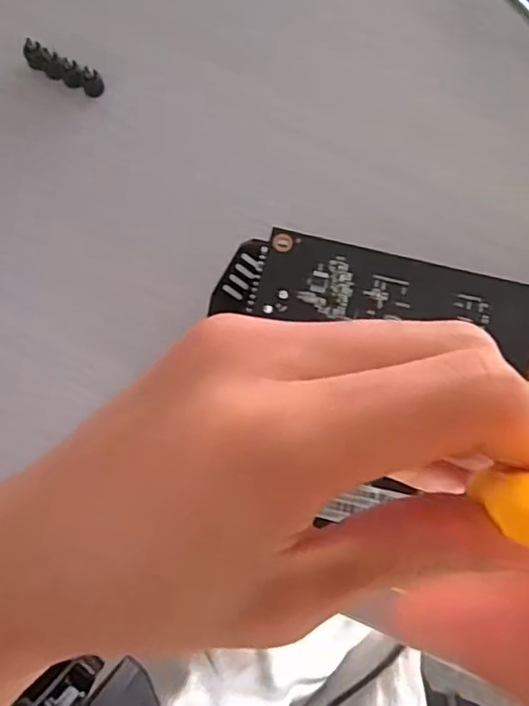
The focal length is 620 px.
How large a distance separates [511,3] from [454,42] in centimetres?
2.8

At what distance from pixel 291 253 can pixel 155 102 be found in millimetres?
116

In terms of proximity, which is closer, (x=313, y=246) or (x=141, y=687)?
(x=141, y=687)

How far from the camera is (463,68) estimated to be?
11.18 inches

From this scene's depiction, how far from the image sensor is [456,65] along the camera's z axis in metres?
0.28

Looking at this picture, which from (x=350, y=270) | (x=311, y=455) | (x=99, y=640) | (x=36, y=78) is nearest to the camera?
(x=311, y=455)

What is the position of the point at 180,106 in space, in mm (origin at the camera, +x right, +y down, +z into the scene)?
(-40, -114, 280)

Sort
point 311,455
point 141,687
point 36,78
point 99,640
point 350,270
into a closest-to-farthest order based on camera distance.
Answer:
point 311,455
point 99,640
point 141,687
point 350,270
point 36,78

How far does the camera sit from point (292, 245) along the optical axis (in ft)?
0.72

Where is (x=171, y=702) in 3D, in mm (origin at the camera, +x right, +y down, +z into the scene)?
(-49, 182, 326)

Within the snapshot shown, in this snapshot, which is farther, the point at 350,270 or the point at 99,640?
the point at 350,270

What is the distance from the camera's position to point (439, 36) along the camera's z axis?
0.28m

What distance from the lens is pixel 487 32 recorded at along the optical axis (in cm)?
28.0

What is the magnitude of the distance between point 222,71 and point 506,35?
0.13 meters

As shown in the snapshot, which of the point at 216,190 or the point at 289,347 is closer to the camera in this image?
the point at 289,347

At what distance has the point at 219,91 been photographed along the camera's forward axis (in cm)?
28.3

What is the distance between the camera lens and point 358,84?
290 mm

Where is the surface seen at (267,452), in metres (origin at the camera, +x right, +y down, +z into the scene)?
(0.000, 0.017, 0.105)

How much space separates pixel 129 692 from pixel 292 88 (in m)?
0.26

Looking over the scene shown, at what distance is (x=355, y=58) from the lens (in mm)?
289

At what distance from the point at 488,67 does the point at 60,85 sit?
0.19 metres

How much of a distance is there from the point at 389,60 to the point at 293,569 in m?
0.25

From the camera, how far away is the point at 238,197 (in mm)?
294
